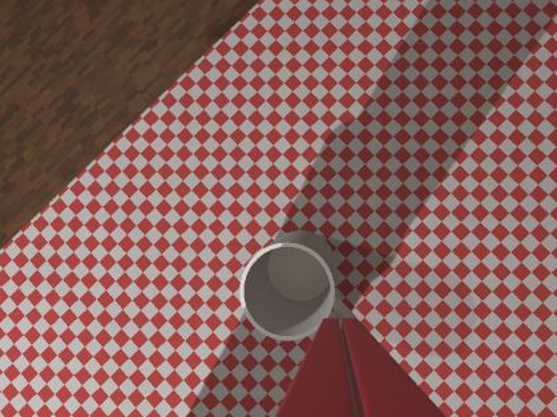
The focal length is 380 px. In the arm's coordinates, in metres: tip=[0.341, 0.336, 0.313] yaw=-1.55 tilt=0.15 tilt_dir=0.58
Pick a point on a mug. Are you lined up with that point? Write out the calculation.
Mug: pixel (291, 287)
Where the gripper would land: (340, 241)
Offset right in the picture ≈ -0.047 m
Offset up in the picture ≈ -0.044 m
Picture right, in the arm's axes = (cos(yaw), sin(yaw)) = (cos(-1.55), sin(-1.55)) = (0.021, -1.000)
Picture up, in the arm's axes = (-sin(yaw), cos(yaw)) = (1.000, 0.021)
Move = offset right × picture right + offset up × picture up = -0.047 × (0.021, -1.000) + (-0.044) × (1.000, 0.021) = (-0.045, 0.046) m
Goal = tip + move = (0.341, 0.336) + (-0.045, 0.046) = (0.296, 0.382) m
Length of the move = √((-0.045)² + 0.046²) = 0.064 m
Lined up (within 0.02 m)? 0.064 ≥ 0.02, so no
